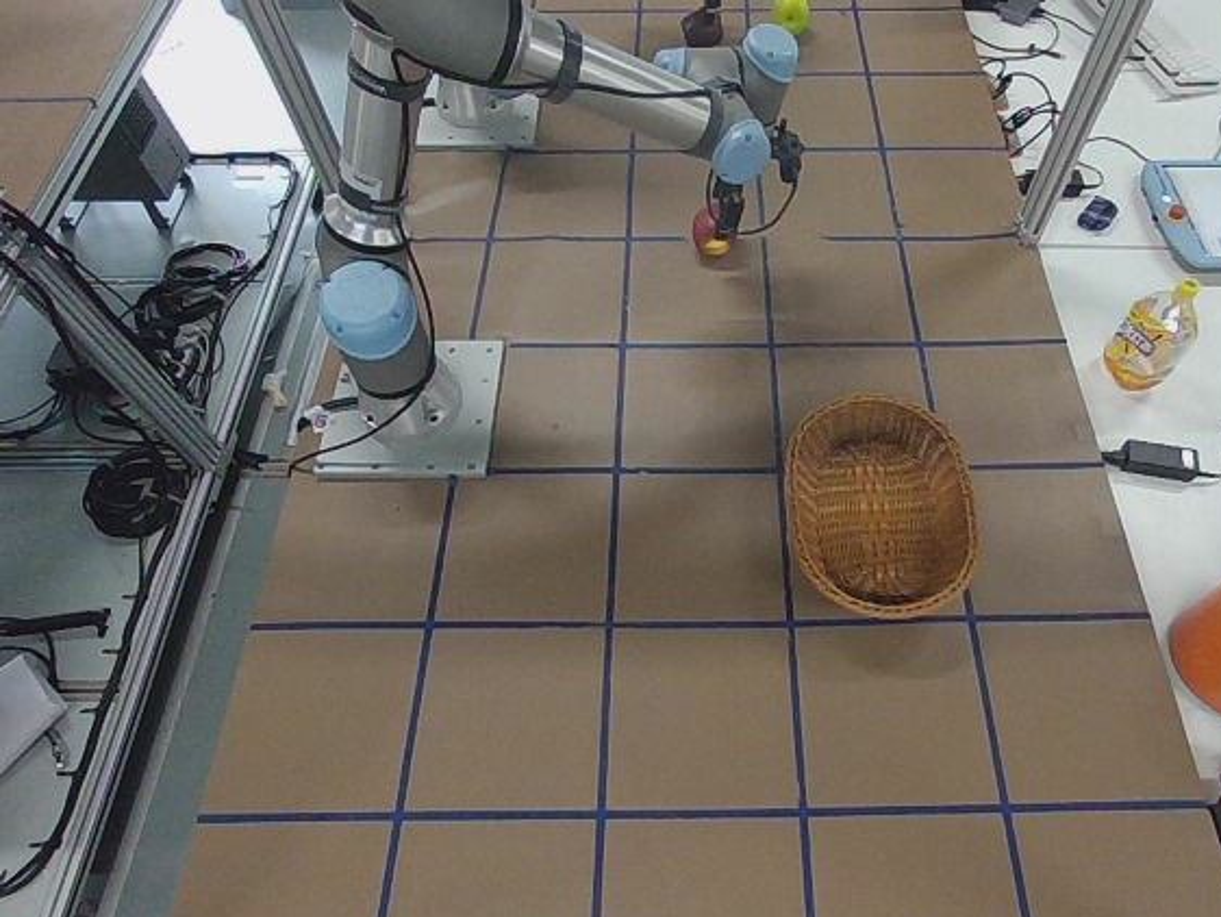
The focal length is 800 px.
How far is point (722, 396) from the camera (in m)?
1.25
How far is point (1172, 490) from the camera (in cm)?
124.7
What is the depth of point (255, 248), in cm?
231.6
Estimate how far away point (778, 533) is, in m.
1.12
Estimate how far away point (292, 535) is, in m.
1.13
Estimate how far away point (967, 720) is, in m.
1.00
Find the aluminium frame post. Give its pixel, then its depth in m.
(1113, 59), 1.116 m
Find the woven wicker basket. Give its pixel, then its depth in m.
(883, 507), 1.127 m
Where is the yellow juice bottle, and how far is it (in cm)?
(1154, 333), 125.7 cm
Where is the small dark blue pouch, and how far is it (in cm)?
(1098, 216), 152.0 cm
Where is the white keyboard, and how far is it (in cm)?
(1167, 61), 174.1 cm
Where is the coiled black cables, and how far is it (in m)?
(135, 492), 1.999 m
